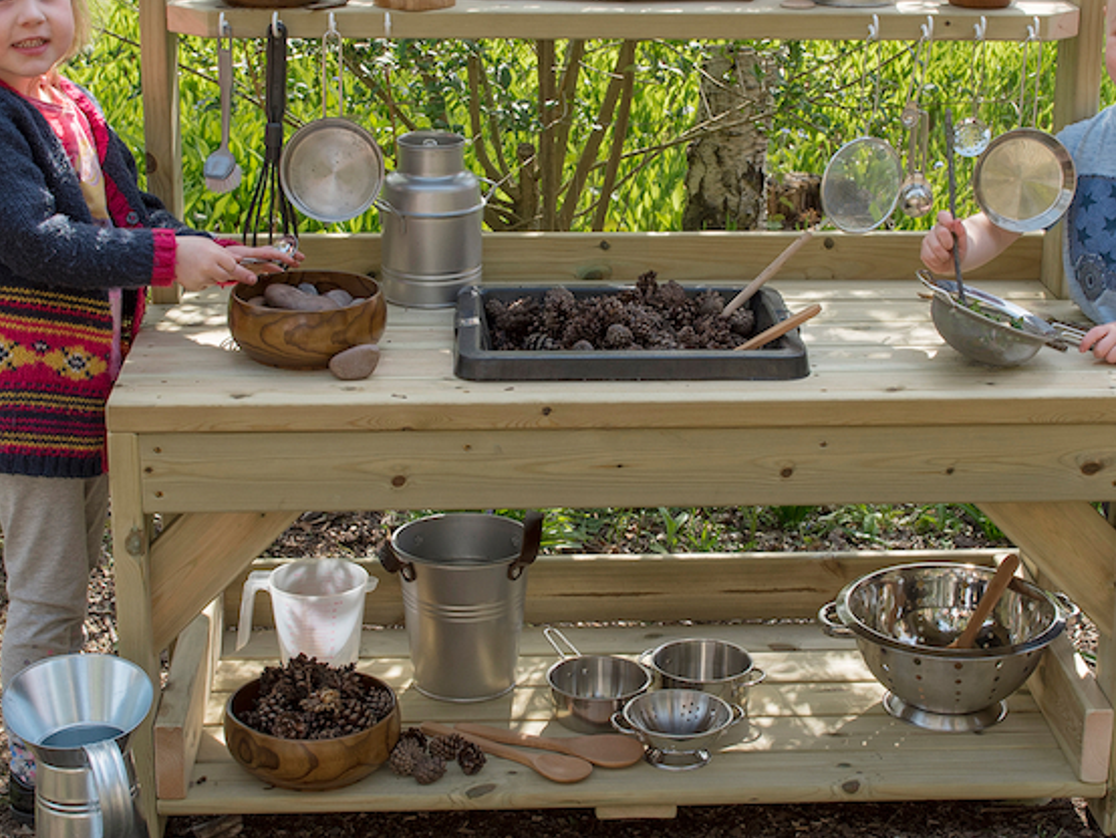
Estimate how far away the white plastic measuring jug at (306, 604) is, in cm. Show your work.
Opposite edges: (243, 586), (376, 586)
Real size across the view ≈ 24.7 cm
Apparent size = 376 − 243 = 133 px
Focal length ≈ 1800 px
Distance = focal length × real size ÷ apparent size = 1800 × 24.7 ÷ 133 = 334.3 cm
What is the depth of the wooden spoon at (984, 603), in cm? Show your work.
Opposite edges: (1015, 553), (960, 649)
Real size across the view ≈ 20.0 cm
Apparent size = √((1015 − 960)² + (649 − 553)²) = 111 px
Distance = focal length × real size ÷ apparent size = 1800 × 20.0 ÷ 111 = 324.3 cm
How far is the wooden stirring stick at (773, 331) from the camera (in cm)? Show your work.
Opposite edges: (738, 353), (821, 305)
Real size across the view ≈ 15.7 cm
Apparent size = √((821 − 738)² + (353 − 305)²) = 96 px
Distance = focal length × real size ÷ apparent size = 1800 × 15.7 ÷ 96 = 294.4 cm
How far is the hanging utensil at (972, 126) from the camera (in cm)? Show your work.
Opposite edges: (983, 16), (970, 158)
Real size across the view ≈ 24.4 cm
Apparent size = √((983 − 970)² + (158 − 16)²) = 143 px
Distance = focal length × real size ÷ apparent size = 1800 × 24.4 ÷ 143 = 307.1 cm
